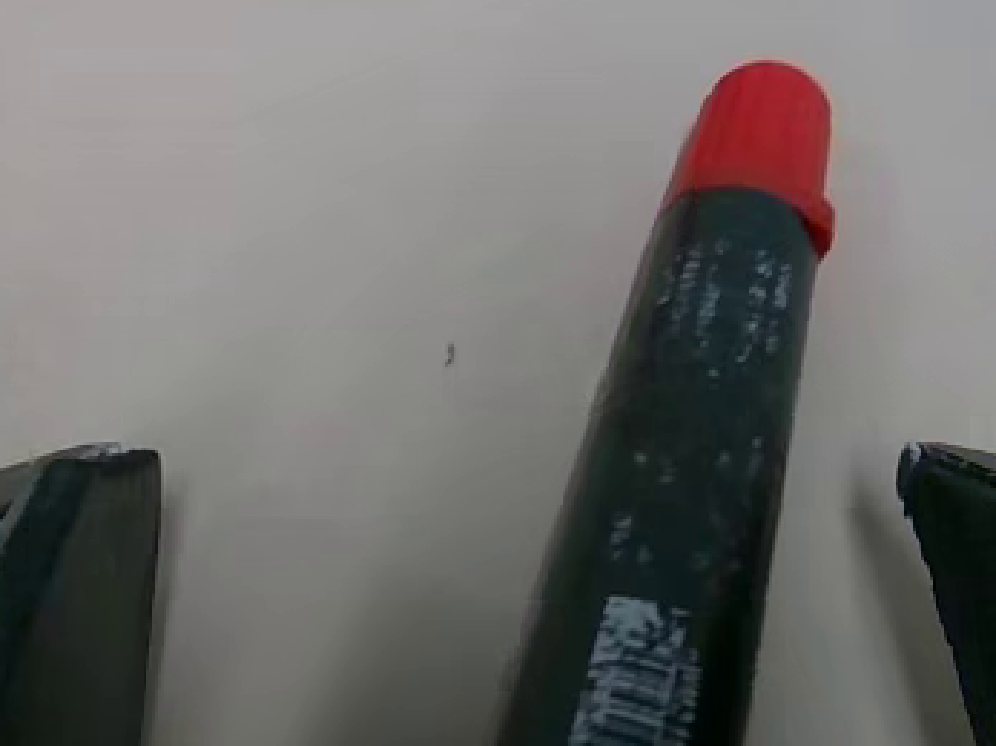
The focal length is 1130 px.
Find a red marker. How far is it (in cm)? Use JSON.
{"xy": [678, 540], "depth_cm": 8.5}
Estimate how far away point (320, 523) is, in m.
0.114
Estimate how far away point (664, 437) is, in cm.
9.7
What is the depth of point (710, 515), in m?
0.089
